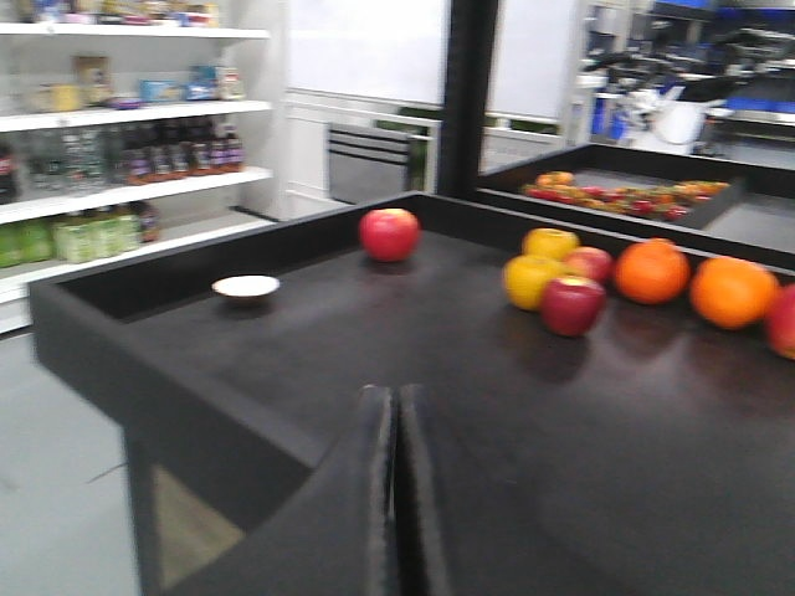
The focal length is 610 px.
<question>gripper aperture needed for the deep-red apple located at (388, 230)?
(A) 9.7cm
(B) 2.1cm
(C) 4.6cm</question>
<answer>(A) 9.7cm</answer>
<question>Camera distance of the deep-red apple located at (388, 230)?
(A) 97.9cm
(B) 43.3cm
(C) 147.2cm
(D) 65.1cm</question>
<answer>(A) 97.9cm</answer>
